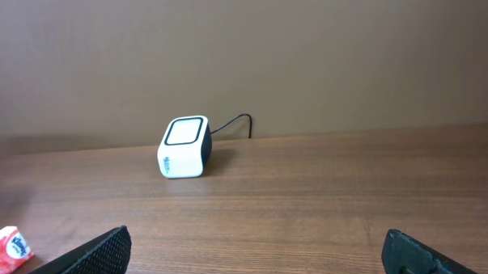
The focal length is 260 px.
Going by the photo, to move the long red packet to where the white barcode scanner is, would you go right or left?
Answer:
right
For moving the long red packet to the white barcode scanner, state the direction in the image: up or down.
Answer:
up
